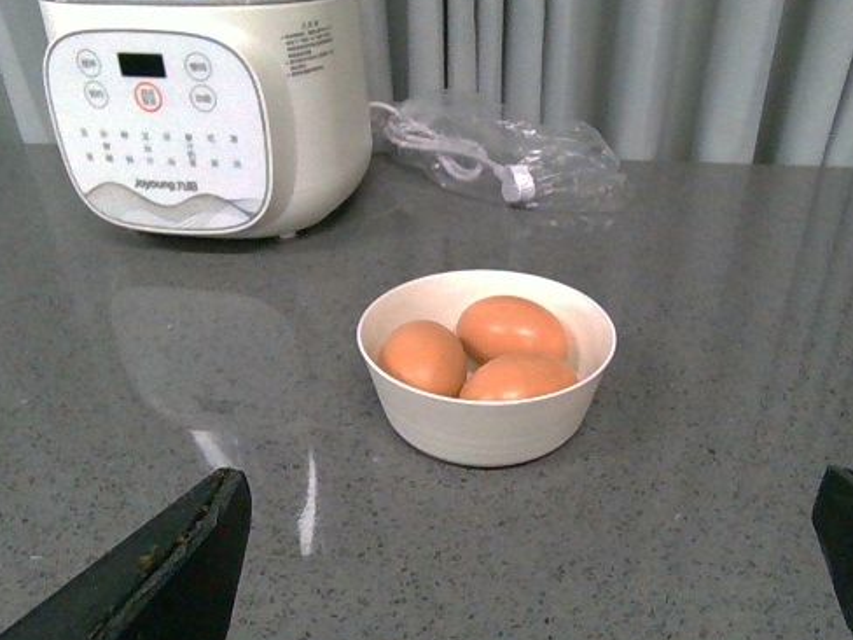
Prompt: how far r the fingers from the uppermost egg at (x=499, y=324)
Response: The distance from the fingertips to the uppermost egg at (x=499, y=324) is 24.4 centimetres.

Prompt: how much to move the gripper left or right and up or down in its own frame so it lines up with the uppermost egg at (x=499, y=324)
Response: The sideways and vertical offset from the gripper's axis to the uppermost egg at (x=499, y=324) is 0.9 centimetres right and 9.9 centimetres down.

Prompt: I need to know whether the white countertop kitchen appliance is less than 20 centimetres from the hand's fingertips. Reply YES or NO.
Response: NO

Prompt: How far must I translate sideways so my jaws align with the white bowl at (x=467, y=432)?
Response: Lining my fingers up with the white bowl takes a sideways move of 0.7 centimetres left.

